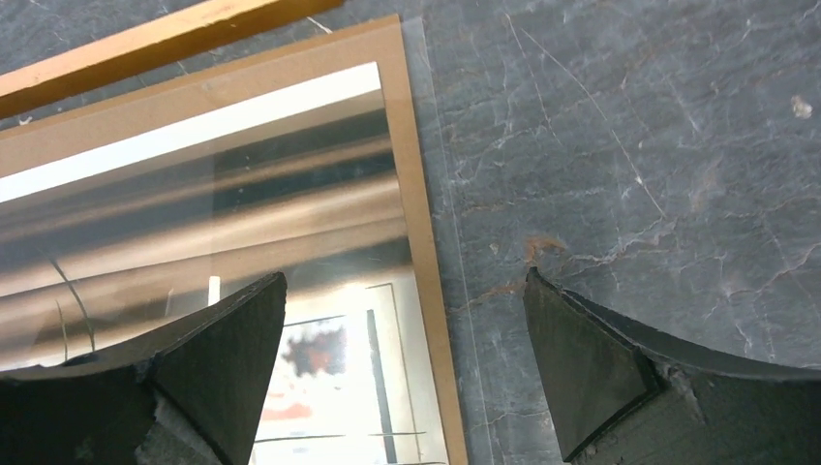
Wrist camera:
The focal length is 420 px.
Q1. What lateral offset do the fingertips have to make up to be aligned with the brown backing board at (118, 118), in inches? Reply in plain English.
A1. For the fingers to line up with the brown backing board at (118, 118), the hand should shift 7.2 in left.

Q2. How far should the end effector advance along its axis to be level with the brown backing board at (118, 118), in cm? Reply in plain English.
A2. Only counting the approach direction, the brown backing board at (118, 118) is forward of the fingertip plane by 14.2 cm.

